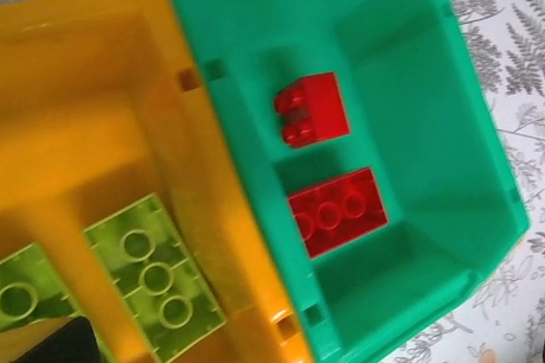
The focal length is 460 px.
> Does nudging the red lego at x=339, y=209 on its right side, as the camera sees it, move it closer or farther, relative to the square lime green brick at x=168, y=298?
Closer
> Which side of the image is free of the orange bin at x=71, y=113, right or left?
Right
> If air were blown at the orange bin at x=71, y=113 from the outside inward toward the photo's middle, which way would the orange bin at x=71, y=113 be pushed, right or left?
Right
